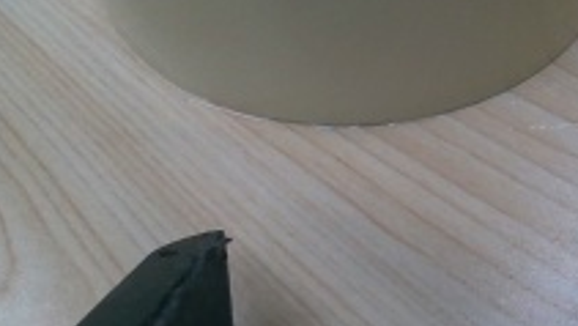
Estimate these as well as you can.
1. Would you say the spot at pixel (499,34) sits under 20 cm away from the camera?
Yes
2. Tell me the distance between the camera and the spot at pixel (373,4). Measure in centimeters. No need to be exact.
10
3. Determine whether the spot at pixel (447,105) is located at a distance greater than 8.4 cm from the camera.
Yes
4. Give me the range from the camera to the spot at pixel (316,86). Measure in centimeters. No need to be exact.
12
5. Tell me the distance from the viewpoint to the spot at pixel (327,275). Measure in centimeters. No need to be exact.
11
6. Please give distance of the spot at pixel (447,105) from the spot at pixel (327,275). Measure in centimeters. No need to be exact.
5
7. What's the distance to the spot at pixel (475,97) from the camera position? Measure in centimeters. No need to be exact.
13
